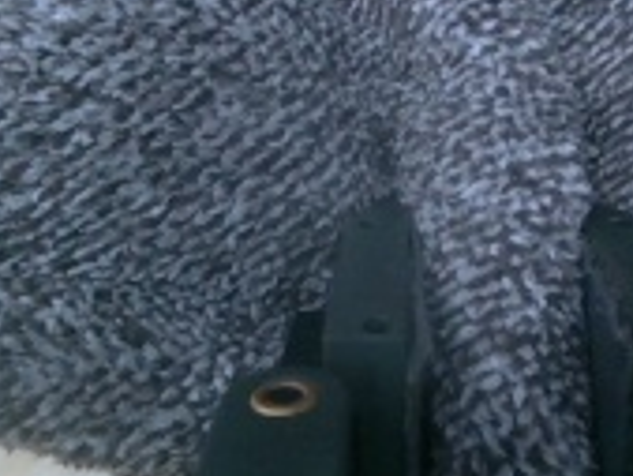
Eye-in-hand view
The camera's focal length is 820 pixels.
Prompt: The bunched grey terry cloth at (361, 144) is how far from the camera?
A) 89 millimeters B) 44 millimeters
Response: A

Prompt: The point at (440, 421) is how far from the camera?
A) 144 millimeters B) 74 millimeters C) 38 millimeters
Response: B

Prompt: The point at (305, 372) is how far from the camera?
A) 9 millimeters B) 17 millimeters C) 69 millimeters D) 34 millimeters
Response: C

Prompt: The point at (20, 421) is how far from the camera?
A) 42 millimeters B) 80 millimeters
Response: B

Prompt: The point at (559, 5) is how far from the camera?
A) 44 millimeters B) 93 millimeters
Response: B

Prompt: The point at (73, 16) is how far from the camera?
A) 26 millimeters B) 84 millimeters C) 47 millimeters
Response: B

